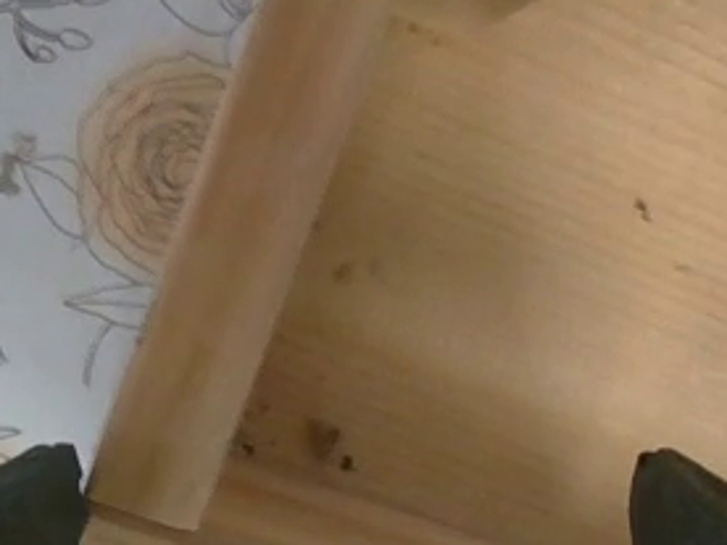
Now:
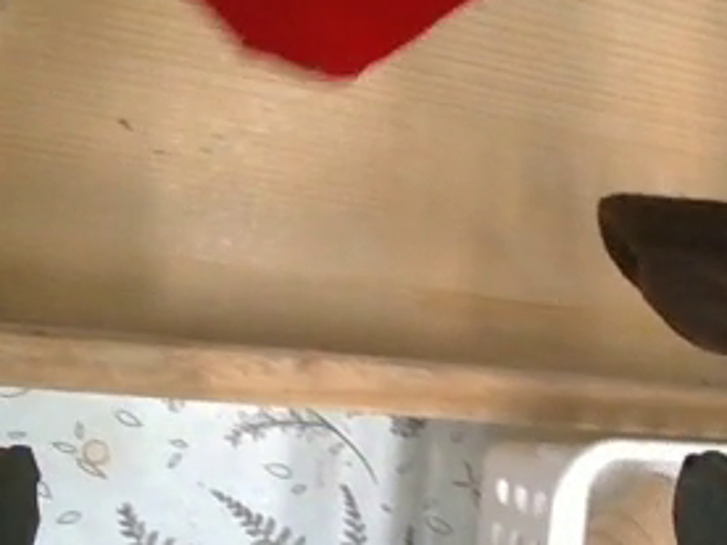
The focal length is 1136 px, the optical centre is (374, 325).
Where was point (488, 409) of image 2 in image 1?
out of view
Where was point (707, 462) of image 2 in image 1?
on the gripper
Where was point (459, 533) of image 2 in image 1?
out of view
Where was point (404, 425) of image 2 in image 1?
out of view
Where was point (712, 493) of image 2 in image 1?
on the gripper
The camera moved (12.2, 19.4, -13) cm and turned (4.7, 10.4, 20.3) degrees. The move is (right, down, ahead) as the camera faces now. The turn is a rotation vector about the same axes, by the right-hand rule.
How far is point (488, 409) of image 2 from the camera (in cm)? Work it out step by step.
Same point in image 1: out of view, so can't triangulate
Depth by eye ≈ 33.9 cm
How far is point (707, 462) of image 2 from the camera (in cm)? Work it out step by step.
Same point in image 1: it moves with the camera, so can't triangulate
Depth by eye ≈ 13.9 cm
